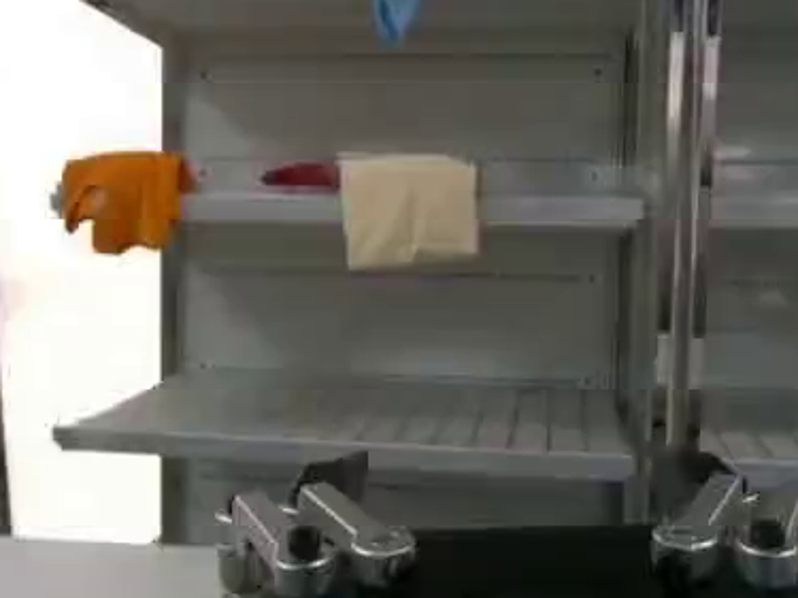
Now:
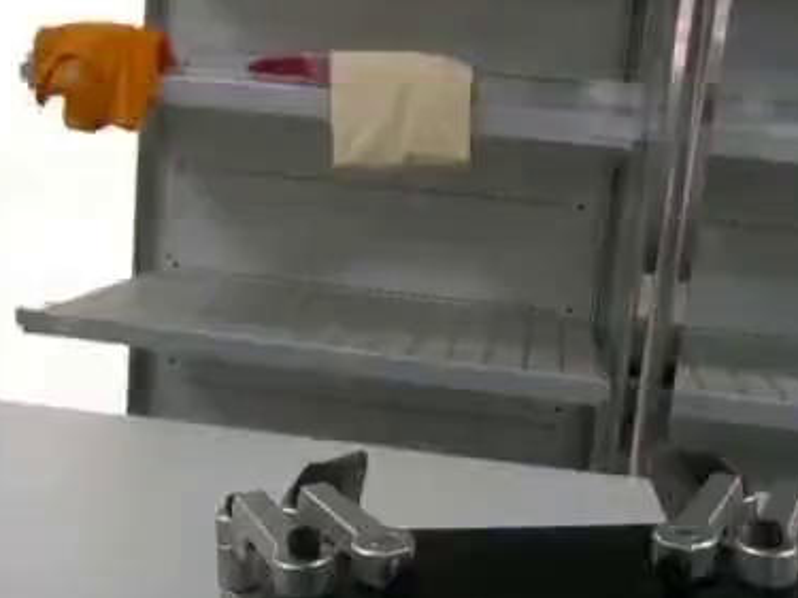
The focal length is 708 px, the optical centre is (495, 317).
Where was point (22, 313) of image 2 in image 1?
[58, 431]
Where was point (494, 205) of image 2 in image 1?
[507, 286]
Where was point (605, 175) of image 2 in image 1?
[612, 249]
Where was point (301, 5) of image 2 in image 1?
[308, 113]
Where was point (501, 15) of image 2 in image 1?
[498, 106]
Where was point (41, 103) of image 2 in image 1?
[70, 230]
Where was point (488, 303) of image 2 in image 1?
[508, 381]
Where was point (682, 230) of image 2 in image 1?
[692, 297]
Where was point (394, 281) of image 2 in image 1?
[415, 368]
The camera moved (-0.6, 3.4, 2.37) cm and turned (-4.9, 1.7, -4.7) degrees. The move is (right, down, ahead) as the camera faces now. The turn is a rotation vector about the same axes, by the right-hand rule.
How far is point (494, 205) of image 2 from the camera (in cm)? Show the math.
Same point in image 1: (507, 286)
Lens distortion: small
Corrected for the turn = (507, 286) rotated by (4.9, -1.7, 4.7) degrees = (491, 225)
Shift in y = 225 - 205 = 20 px
Pixels from centre = 225 - 317 = -92 px
Depth = (focal length × move down - pixels from centre × move ahead) / shift = (708 × 3.4 - (-92) × 2.37) / 20 = (2407.2 - (-218.04)) / 20 = 2625.24 / 20 = 131.3 cm
